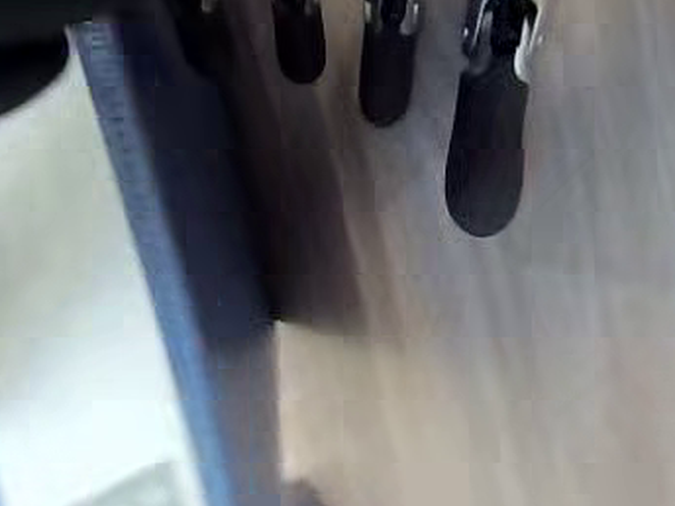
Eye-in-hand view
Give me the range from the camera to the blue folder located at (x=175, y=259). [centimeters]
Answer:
9.7
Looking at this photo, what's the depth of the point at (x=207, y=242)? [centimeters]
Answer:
11.6
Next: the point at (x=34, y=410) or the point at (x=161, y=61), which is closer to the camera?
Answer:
point at (x=34, y=410)
